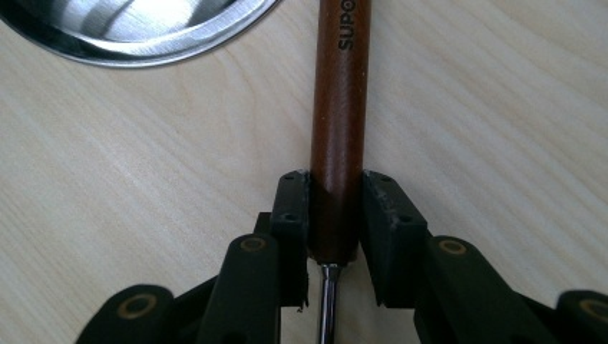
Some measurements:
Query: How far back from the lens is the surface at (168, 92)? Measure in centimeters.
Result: Maybe 12 cm.
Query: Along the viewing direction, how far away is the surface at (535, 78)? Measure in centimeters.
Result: Roughly 12 cm.
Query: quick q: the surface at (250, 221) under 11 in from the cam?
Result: yes
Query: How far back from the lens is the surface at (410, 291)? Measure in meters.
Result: About 0.07 m from the camera.
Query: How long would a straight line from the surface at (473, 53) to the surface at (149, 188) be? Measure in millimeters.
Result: Looks like 133 mm.
